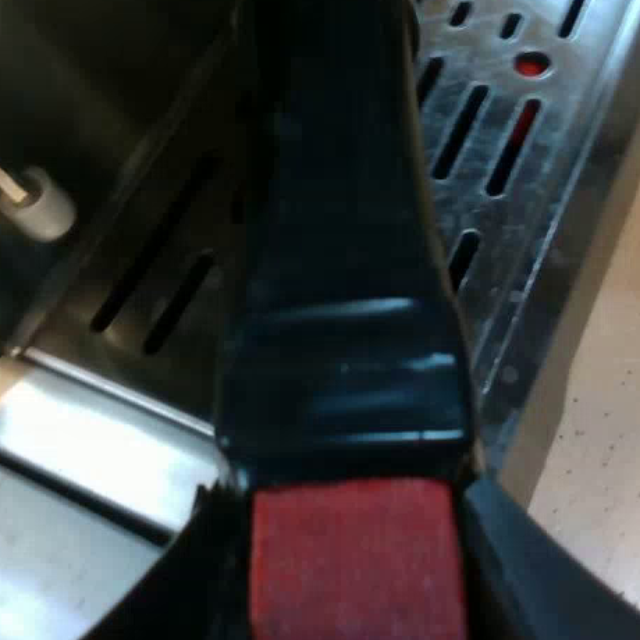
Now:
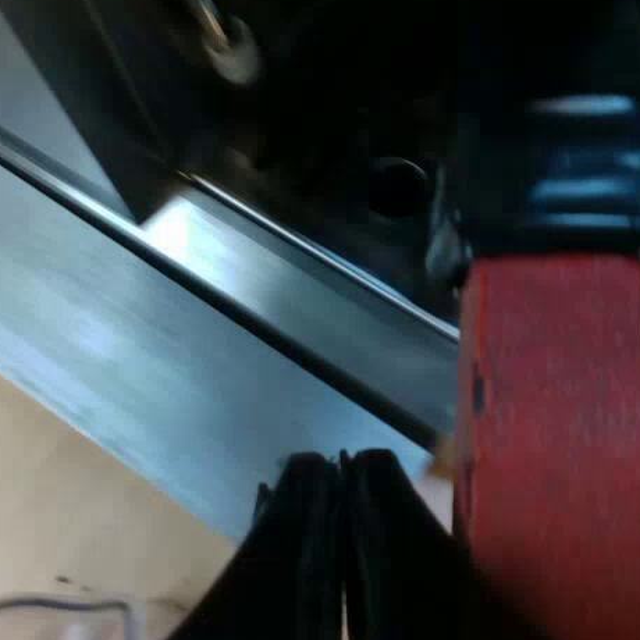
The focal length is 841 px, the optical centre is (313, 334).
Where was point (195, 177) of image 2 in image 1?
[29, 352]
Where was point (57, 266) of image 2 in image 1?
out of view
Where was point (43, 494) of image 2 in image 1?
out of view
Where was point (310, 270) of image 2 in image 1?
[167, 434]
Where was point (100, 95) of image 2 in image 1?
out of view
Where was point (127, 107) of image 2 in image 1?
out of view
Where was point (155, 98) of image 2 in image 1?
out of view
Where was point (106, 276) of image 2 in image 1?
out of view
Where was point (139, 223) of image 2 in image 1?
out of view
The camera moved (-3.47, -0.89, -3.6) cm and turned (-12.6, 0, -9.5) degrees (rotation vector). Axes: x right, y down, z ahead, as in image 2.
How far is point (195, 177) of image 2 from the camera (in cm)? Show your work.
Same point in image 1: (29, 352)
Lens distortion: small
Corrected for the turn = (29, 352) rotated by (12.6, 0, 9.5) degrees = (38, 117)
Disparity in x = 38 − 195 = -157 px
Pixels from centre = 38 − 313 = -275 px
Depth = (focal length × move right − pixels from centre × move ahead) ÷ disparity = (841 × (-3.47) − (-275) × (-3.6)) ÷ (-157) = (-2918.27 − 990) ÷ (-157) = -3908.27 ÷ (-157) = 24.9 cm
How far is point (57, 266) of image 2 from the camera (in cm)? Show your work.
Same point in image 1: out of view, so can't triangulate
Estimated depth ≈ 24.9 cm
